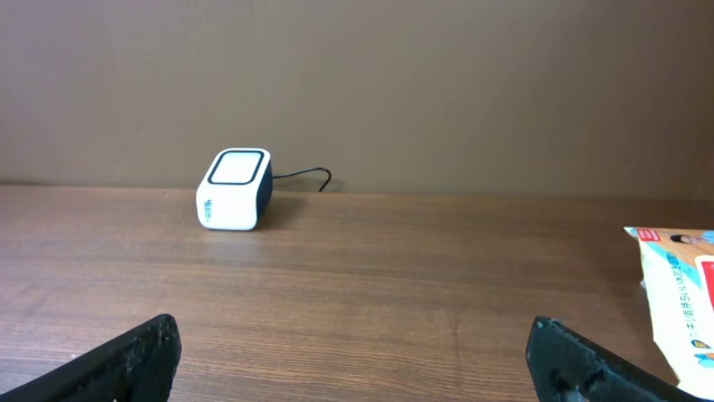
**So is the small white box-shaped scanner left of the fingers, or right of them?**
Left.

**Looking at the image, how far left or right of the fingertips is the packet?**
Right 0.324 metres.

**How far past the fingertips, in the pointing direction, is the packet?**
0.239 metres.

